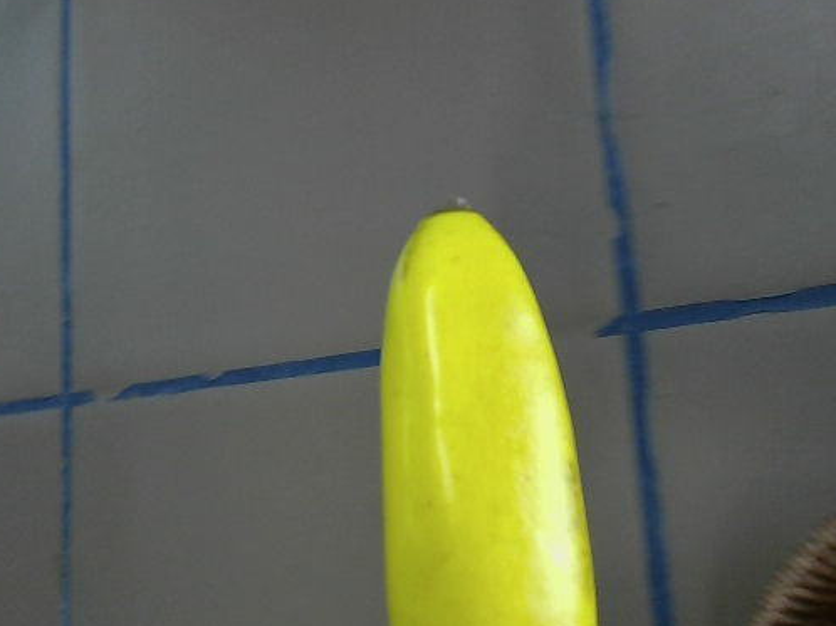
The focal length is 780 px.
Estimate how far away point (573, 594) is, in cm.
12.5
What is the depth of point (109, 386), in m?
0.535
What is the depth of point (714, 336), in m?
0.373
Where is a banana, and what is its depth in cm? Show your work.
Position in the image: (487, 539)
Edges: (385, 512), (581, 498)
Apparent size = sqrt((581 - 385)**2 + (512 - 498)**2) = 196 px
Real size ~ 3.3 cm
Distance from the camera = focal length * real size / apparent size = 780 * 3.3 / 196 = 13.1 cm
